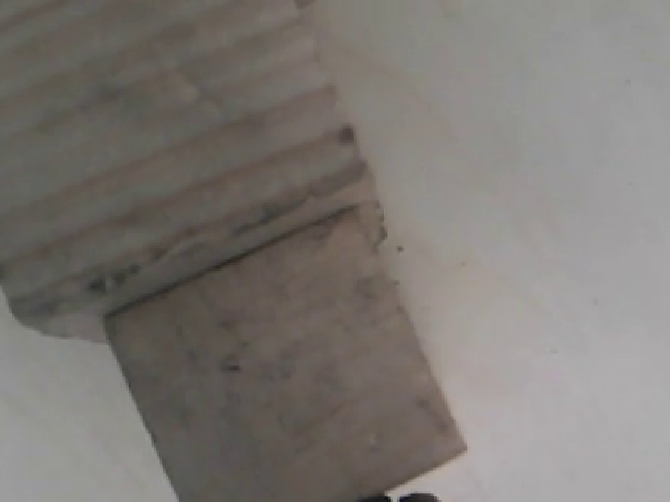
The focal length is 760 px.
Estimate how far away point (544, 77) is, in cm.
14.2
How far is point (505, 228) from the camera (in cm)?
14.1
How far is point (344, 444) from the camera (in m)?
0.099
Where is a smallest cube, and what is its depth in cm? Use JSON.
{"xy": [287, 387], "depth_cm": 10.0}
